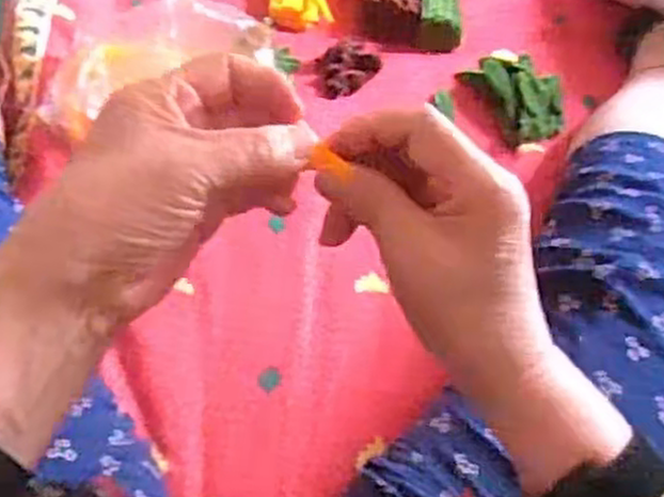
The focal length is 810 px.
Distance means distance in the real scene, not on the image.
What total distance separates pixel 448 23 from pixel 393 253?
1.916 feet

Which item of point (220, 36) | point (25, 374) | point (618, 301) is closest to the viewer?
point (25, 374)

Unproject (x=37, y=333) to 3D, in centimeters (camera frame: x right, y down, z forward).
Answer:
(-10.5, 3.0, 29.0)

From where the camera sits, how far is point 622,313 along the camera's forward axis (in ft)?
1.746

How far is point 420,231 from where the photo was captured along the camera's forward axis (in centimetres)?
32.1

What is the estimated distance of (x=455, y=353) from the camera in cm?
32.1

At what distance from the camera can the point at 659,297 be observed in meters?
0.536

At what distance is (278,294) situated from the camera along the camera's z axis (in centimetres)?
65.9

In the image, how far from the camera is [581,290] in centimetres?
54.7

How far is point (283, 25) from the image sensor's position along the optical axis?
85.5 centimetres

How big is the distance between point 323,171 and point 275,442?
12.11 inches

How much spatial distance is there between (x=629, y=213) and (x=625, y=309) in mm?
87

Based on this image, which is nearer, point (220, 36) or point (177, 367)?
point (177, 367)

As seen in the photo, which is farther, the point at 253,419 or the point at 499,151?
the point at 499,151

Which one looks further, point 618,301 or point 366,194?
point 618,301

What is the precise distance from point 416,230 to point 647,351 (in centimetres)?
26.1

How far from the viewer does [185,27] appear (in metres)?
0.671

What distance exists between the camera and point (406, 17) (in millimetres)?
853

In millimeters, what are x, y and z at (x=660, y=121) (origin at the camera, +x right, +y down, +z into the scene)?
(309, -120, 759)

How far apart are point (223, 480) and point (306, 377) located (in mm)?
97

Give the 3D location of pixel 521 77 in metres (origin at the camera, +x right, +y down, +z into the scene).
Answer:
(0.190, -0.172, 0.805)

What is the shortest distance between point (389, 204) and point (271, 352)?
32.0cm

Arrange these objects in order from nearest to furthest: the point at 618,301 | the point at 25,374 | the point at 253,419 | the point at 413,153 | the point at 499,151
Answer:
the point at 25,374, the point at 413,153, the point at 618,301, the point at 253,419, the point at 499,151
